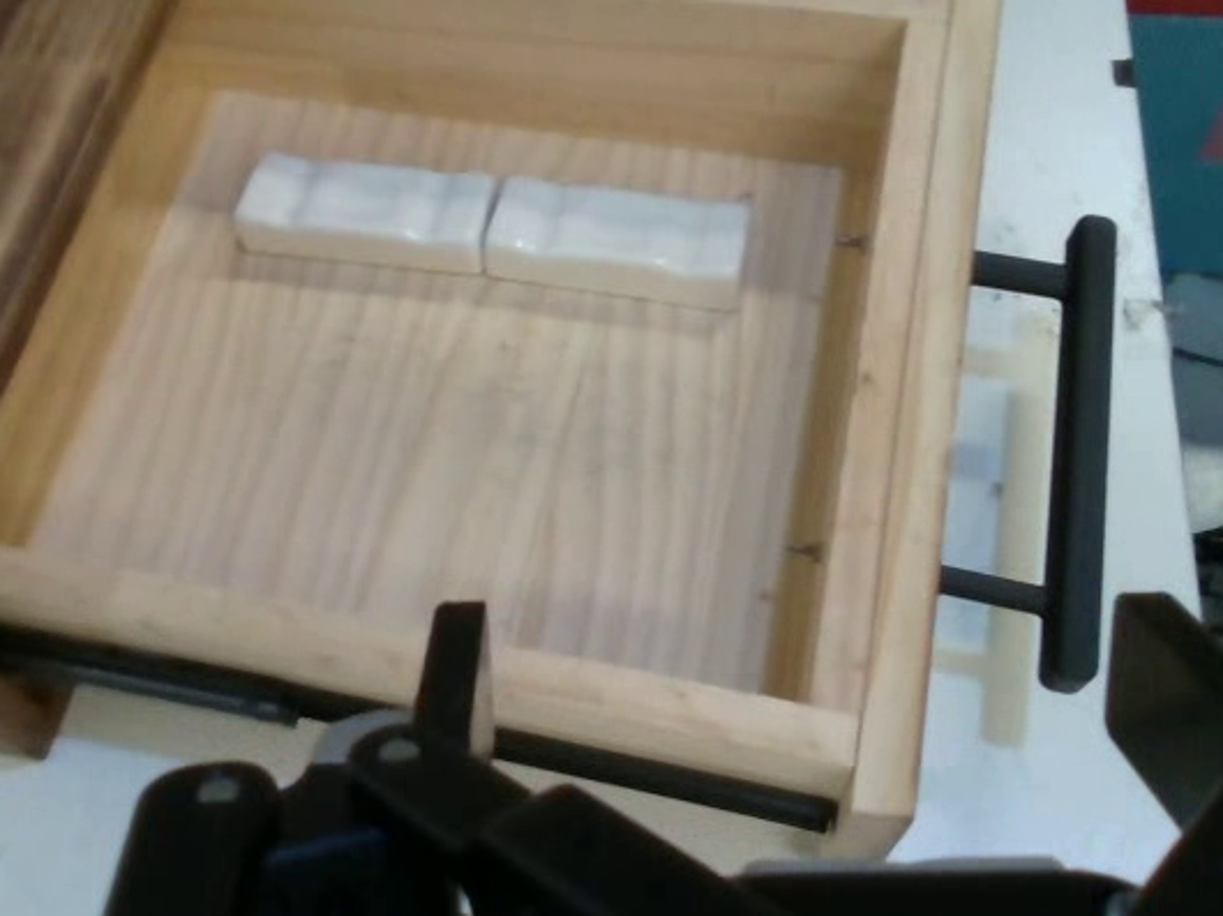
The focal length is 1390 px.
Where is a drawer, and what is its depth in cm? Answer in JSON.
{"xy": [245, 460], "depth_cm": 55.5}
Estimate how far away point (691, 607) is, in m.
0.510
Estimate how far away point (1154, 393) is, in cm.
56.1
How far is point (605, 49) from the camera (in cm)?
56.2
